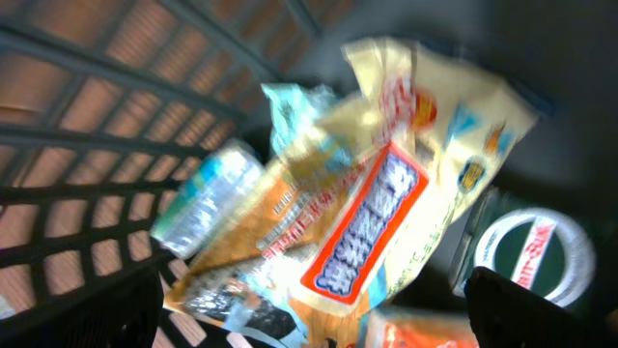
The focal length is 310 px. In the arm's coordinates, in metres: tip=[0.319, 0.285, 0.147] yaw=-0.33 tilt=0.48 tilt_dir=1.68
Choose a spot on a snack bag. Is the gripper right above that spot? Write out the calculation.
Snack bag: at (335, 227)
Where the gripper would land: (340, 233)
Error right in the picture ≈ -0.002 m
Error up in the picture ≈ 0.003 m
Picture right, in the arm's axes = (cos(yaw), sin(yaw)) = (cos(-0.33), sin(-0.33)) = (0.946, -0.324)
Picture up, in the arm's axes = (-sin(yaw), cos(yaw)) = (0.324, 0.946)
Move = error right × picture right + error up × picture up = -0.002 × (0.946, -0.324) + 0.003 × (0.324, 0.946) = (-0.001, 0.003) m
New position = tip + move = (0.319, 0.285) + (-0.001, 0.003) = (0.318, 0.288) m
Length of the move = √((-0.001)² + 0.003²) = 0.003 m
Lined up (within 0.02 m)? 0.003 < 0.02, so yes
